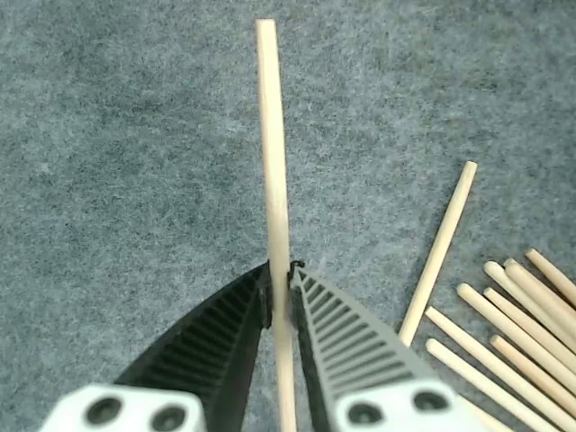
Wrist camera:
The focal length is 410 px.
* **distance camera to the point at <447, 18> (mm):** 169
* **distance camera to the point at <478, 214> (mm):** 163
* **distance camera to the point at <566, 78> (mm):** 162
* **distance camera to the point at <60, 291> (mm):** 183
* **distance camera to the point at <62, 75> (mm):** 189
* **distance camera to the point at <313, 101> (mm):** 173
